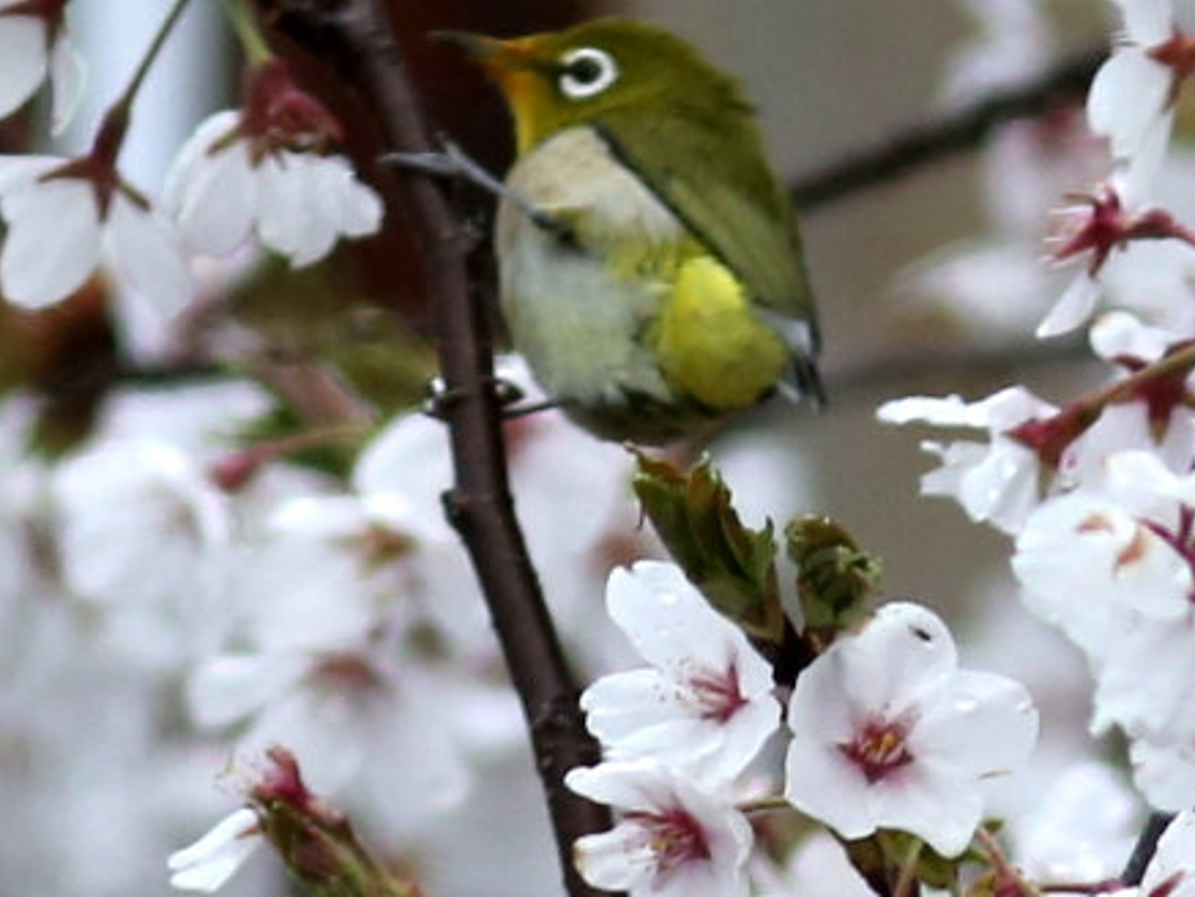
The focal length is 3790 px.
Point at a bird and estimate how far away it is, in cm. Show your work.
Position in the image: (646, 233)
Endpoints: (570, 31), (712, 425)
Apparent size = √((712 − 570)² + (425 − 31)²) = 419 px
Physical size ≈ 6.4 cm
Distance from the camera = focal length × physical size / apparent size = 3790 × 6.4 / 419 = 57.9 cm
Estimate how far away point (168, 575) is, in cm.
61.5
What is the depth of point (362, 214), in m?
0.502
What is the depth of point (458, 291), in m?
0.468
